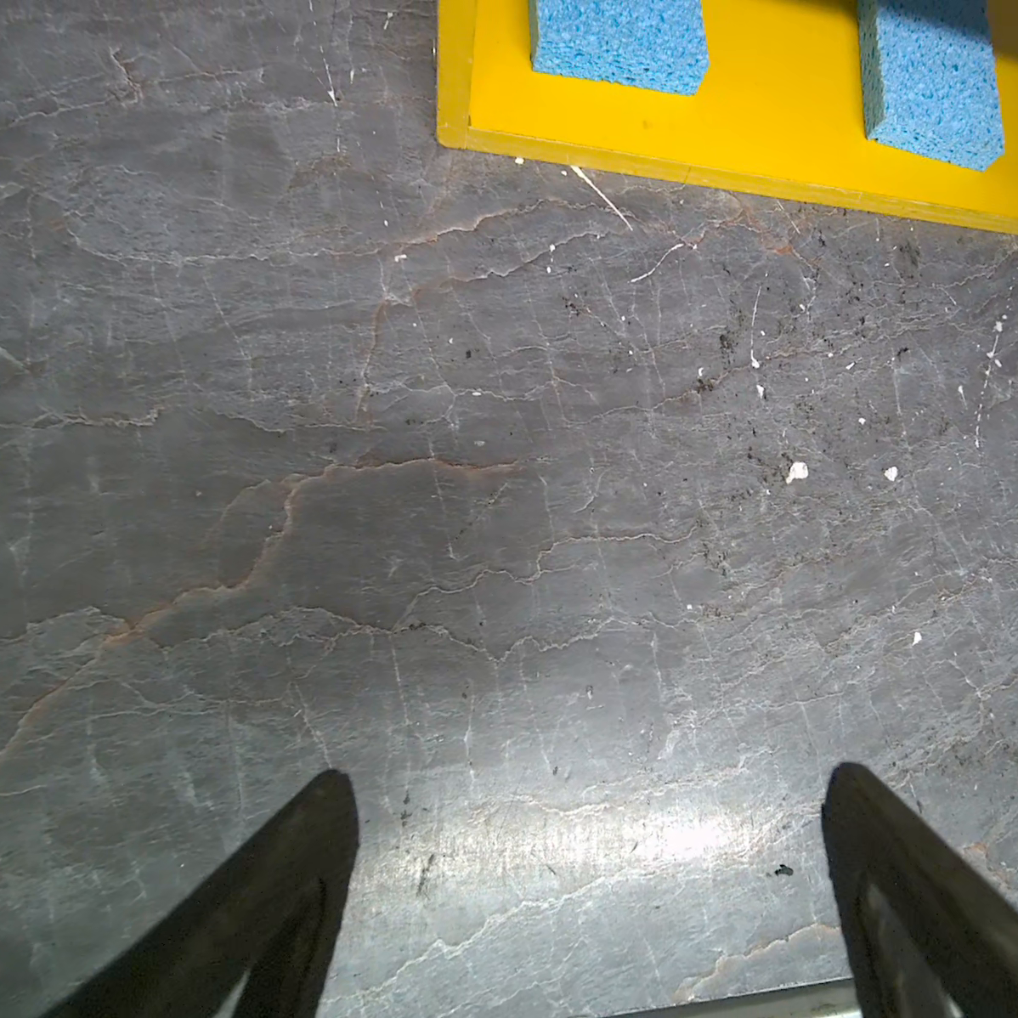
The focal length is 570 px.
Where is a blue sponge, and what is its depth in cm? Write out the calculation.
Position in the image: (602, 40)
Opposite edges: (532, 47), (706, 47)
Span in the image = 706 − 532 = 174 px
Physical span ≈ 7.7 cm
Distance = focal length × physical span ÷ span in the image = 570 × 7.7 ÷ 174 = 25.2 cm
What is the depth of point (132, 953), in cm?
6.0
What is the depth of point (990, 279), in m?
0.311
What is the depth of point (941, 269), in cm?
30.3
